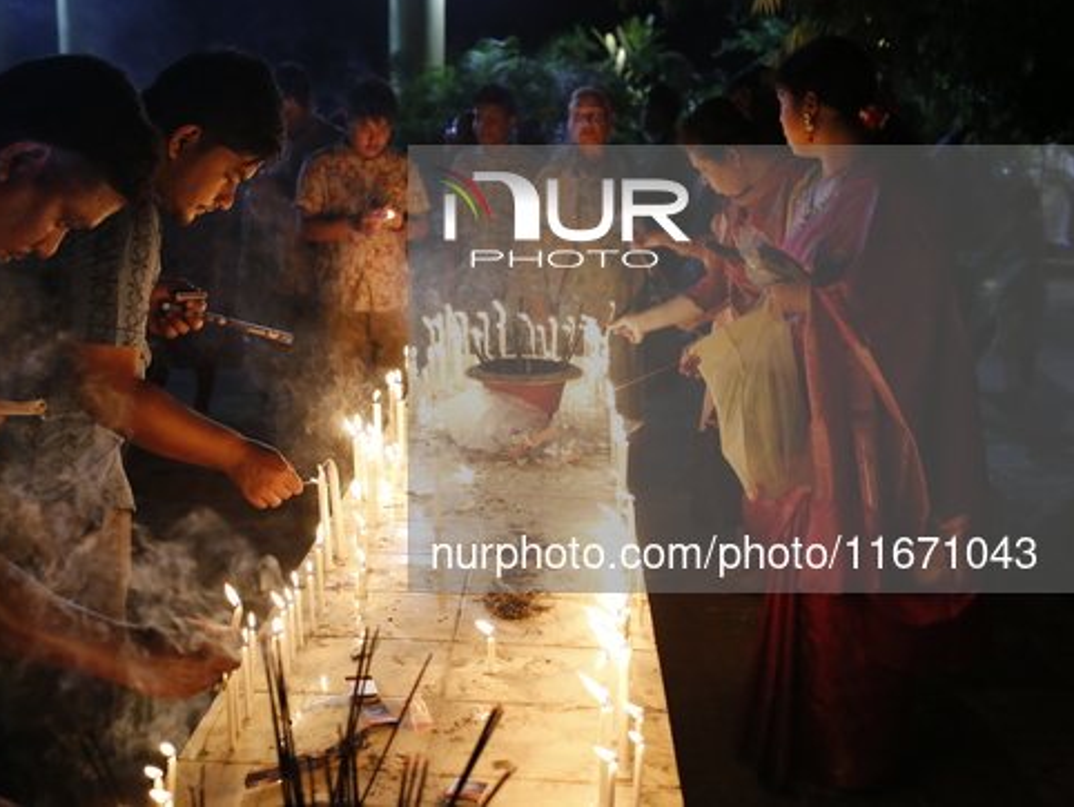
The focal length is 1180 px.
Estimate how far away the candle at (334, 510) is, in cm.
358.0
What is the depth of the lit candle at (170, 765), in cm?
220.1
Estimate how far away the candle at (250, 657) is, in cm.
264.6
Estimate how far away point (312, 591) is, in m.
3.083
